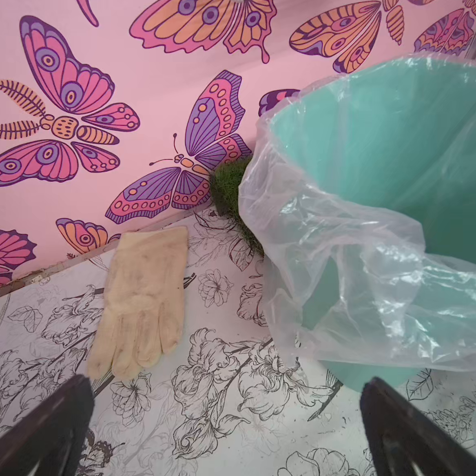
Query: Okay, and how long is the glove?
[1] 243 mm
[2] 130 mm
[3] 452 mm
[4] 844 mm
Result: [1]
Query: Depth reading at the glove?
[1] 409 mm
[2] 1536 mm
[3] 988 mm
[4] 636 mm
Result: [1]
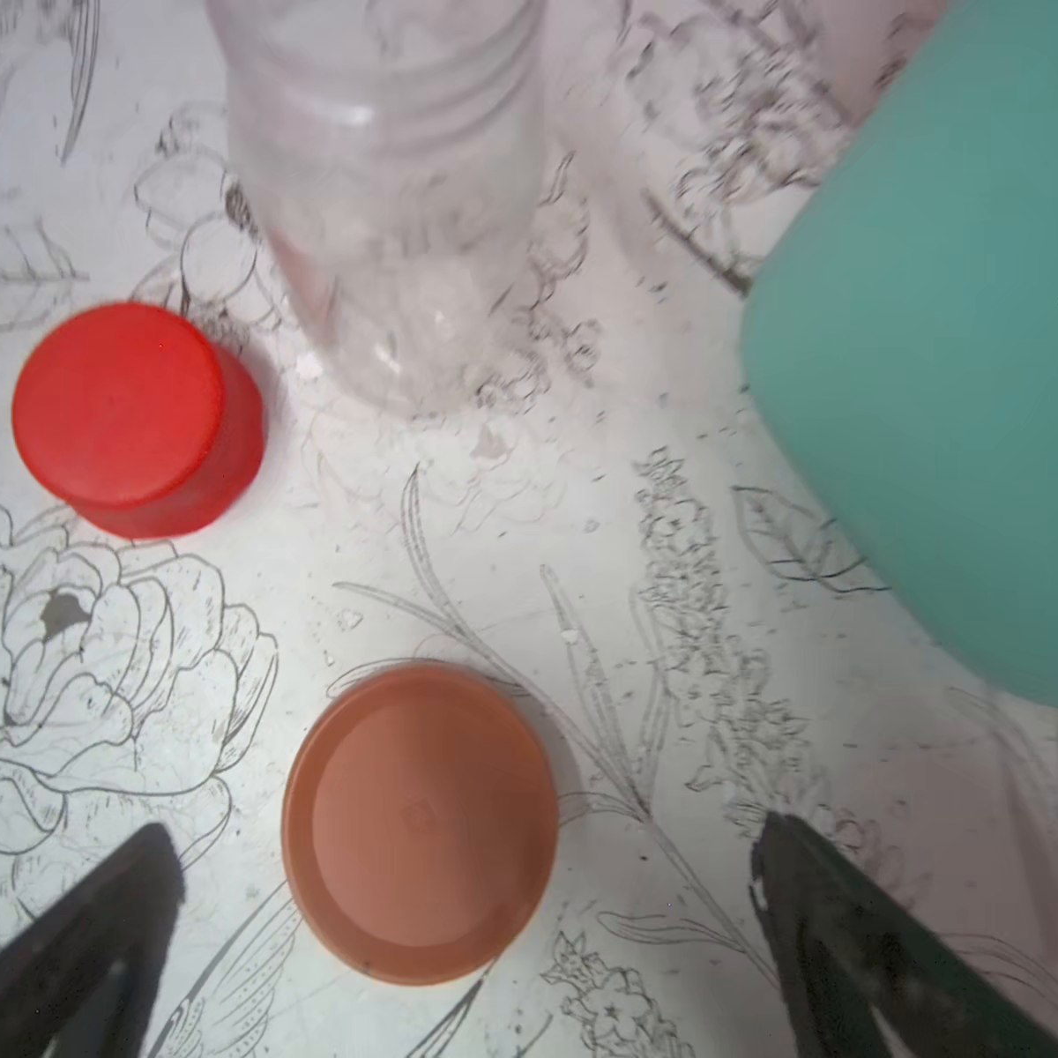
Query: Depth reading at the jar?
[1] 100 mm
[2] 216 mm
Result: [1]
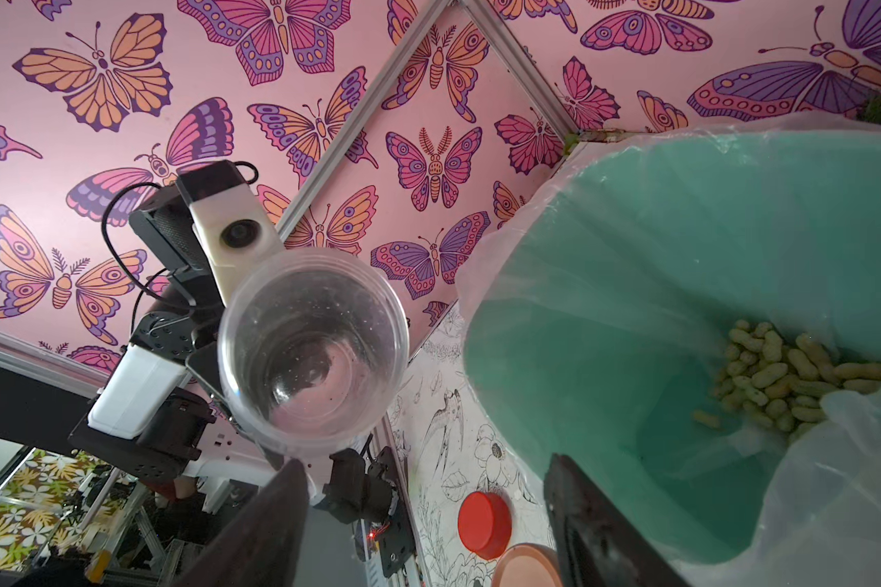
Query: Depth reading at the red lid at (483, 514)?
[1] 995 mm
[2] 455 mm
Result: [2]
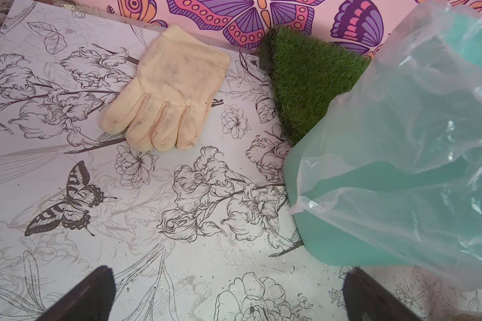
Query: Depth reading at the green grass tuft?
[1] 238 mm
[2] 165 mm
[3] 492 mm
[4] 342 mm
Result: [3]
